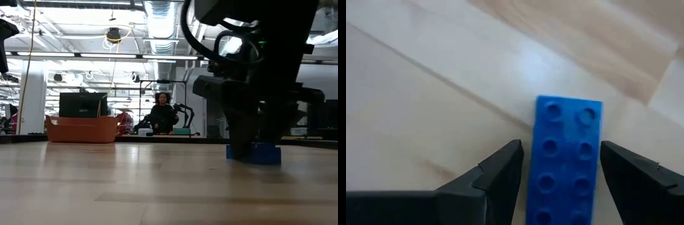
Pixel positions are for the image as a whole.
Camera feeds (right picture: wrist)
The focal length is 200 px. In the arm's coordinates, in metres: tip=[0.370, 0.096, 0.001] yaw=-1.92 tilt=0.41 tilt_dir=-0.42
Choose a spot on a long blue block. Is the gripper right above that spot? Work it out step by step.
Long blue block: pixel (563, 156)
Spot straight below the gripper: (563, 148)
Offset right in the image ~ -0.001 m
Offset up in the image ~ -0.003 m
Image right, in the arm's axes = (cos(yaw), sin(yaw)) = (cos(-1.92), sin(-1.92)) = (-0.342, -0.940)
Image up, in the arm's axes = (-sin(yaw), cos(yaw)) = (0.940, -0.342)
Move = offset right * image right + offset up * image up = -0.001 * (-0.342, -0.940) + (-0.003) * (0.940, -0.342) = (-0.002, 0.002) m
New position = tip + move = (0.370, 0.096) + (-0.002, 0.002) = (0.368, 0.098) m
Length of the move = sqrt((-0.002)**2 + 0.002**2) = 0.003 m
Lined up (within 0.02 m)? 0.003 < 0.02, so yes
